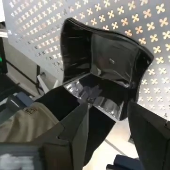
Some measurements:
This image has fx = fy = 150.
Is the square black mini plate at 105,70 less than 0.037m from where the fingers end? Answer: Nope.
